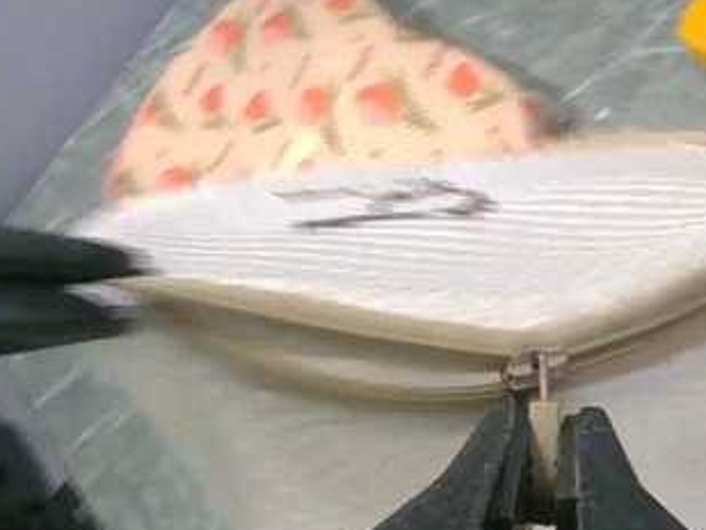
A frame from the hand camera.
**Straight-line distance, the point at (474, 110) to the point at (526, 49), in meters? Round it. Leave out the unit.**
0.06

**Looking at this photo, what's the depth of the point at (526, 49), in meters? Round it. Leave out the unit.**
0.51

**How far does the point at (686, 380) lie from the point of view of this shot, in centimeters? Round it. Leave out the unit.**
15

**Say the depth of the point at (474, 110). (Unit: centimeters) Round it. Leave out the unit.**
47

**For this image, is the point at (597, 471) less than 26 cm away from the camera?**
yes

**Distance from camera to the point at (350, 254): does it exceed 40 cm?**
no

